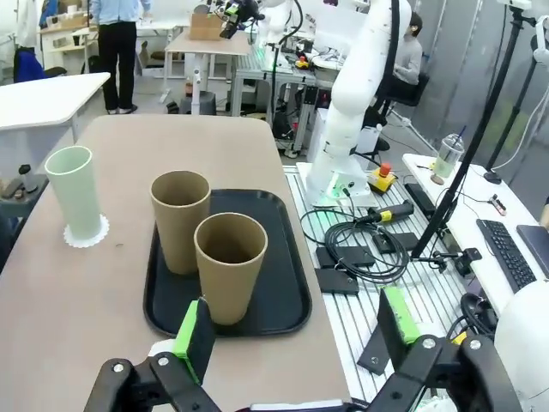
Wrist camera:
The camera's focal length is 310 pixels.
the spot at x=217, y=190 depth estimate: 66.1 cm
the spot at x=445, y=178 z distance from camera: 105.4 cm
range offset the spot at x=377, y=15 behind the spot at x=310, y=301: 17.2 cm
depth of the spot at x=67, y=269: 44.6 cm
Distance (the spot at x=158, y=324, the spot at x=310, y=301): 23.9 cm
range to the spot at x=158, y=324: 40.9 cm
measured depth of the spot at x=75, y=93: 103.2 cm
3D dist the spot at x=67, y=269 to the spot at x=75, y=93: 95.2 cm
